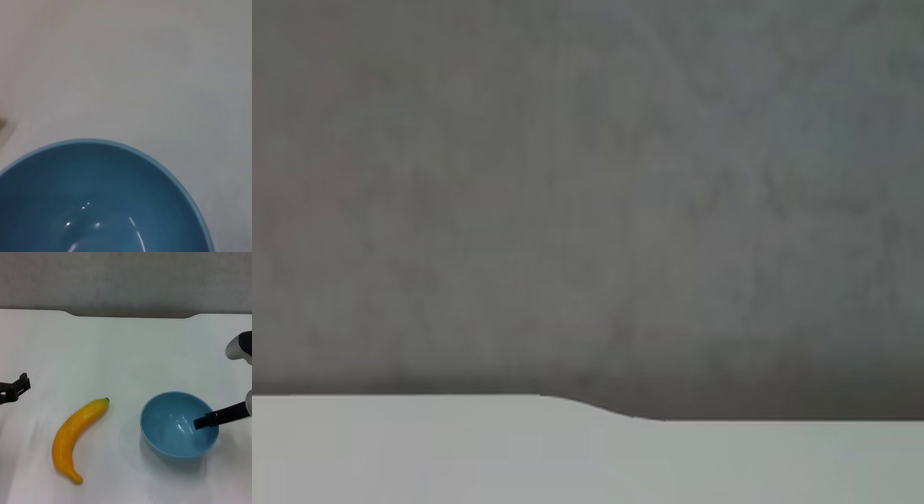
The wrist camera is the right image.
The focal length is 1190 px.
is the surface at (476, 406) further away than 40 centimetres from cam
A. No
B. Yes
B
